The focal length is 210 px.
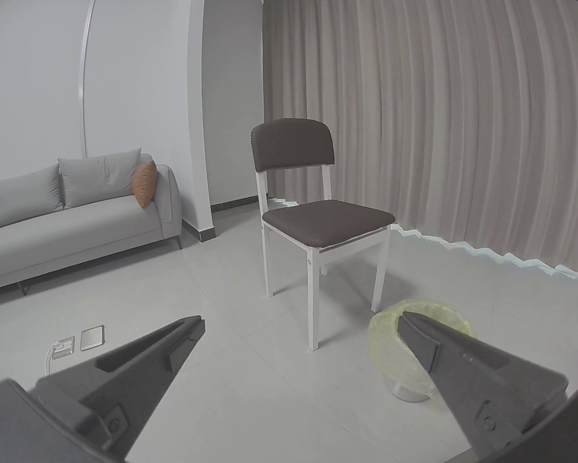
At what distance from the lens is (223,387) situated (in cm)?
59.3

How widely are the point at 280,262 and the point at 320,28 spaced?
7.571 feet

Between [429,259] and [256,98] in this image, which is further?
[256,98]

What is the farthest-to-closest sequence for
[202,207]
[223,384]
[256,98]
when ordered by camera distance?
[256,98] → [202,207] → [223,384]

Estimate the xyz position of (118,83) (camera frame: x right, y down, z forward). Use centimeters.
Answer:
(-157.6, -129.4, 134.5)

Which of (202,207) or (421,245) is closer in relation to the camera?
(421,245)

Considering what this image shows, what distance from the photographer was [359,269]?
120.7cm

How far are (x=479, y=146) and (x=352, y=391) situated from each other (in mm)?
1621

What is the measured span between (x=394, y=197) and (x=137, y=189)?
1.944m

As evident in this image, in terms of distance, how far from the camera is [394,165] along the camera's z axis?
1.583m

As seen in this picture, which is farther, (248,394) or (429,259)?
(429,259)

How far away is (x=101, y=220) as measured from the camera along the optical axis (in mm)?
1098

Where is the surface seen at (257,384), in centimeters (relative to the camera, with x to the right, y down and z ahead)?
(-10.2, 49.4, 60.8)

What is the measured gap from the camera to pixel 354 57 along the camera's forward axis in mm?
1514

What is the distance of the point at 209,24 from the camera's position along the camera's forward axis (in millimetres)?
1698

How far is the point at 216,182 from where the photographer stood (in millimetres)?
2396

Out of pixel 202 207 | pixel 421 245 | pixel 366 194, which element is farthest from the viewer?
pixel 366 194

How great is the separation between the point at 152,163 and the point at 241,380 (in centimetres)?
131.1

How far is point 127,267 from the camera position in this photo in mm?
1280

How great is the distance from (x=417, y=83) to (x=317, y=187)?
1.378 metres

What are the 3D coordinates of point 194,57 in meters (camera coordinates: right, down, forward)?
(-0.718, -1.267, 1.204)

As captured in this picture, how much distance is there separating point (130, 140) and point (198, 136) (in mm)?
840

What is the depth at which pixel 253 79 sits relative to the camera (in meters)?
2.299
